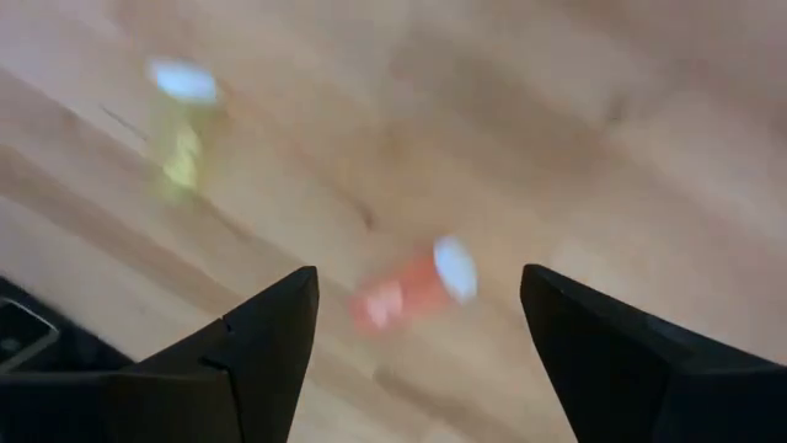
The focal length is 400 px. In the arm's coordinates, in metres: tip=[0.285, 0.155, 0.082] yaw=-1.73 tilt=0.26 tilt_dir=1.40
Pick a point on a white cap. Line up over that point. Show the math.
White cap: at (455, 263)
Going straight down, the gripper lands at: (461, 193)
Gap right in the image ≈ 0.000 m
Gap up in the image ≈ -0.036 m
Image right, in the arm's axes = (cos(yaw), sin(yaw)) = (cos(-1.73), sin(-1.73)) = (-0.159, -0.987)
Image up, in the arm's axes = (-sin(yaw), cos(yaw)) = (0.987, -0.159)
Move = gap right · image right + gap up · image up = 0.000 · (-0.159, -0.987) + (-0.036) · (0.987, -0.159) = (-0.036, 0.006) m
New position = tip + move = (0.285, 0.155) + (-0.036, 0.006) = (0.249, 0.161) m
Length of the move = √((-0.036)² + 0.006²) = 0.036 m
Lined up before moving (within 0.02 m)? 0.036 ≥ 0.02, so no
